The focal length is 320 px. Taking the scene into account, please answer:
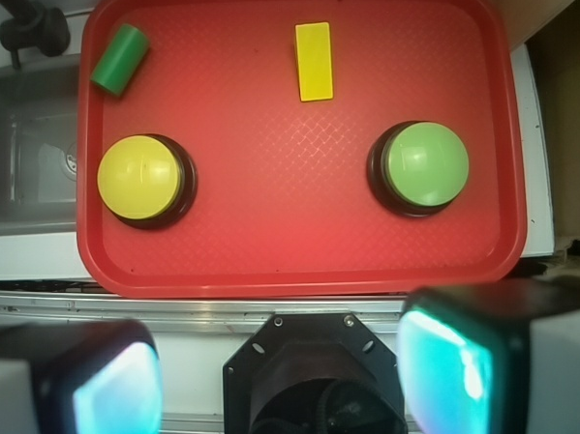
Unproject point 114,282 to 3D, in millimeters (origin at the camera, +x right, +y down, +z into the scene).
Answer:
(-158, 59, 278)

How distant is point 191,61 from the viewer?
30.2 centimetres

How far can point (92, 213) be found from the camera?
285mm

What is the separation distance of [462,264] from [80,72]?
406 mm

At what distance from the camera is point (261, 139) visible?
0.978 ft

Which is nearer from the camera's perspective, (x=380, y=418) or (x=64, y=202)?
(x=380, y=418)

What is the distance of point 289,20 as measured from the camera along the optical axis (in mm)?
307

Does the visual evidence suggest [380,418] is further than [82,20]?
No

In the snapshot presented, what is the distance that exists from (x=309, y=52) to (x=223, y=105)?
9.2 centimetres

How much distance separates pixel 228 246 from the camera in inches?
11.44

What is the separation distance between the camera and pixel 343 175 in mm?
297

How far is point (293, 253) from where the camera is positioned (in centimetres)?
29.1

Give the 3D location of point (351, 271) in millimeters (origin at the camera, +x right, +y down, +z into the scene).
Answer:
(56, 49, 291)

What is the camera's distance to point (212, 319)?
29.3 cm

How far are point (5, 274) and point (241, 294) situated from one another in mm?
250

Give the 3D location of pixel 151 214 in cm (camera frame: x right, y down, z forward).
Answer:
(-11.5, -0.3, 26.1)

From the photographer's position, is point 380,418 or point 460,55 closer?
point 380,418

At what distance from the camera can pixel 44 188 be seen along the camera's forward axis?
12.01 inches

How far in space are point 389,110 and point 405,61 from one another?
53mm

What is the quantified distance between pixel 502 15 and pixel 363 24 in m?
0.133

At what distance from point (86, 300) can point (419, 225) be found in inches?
12.80
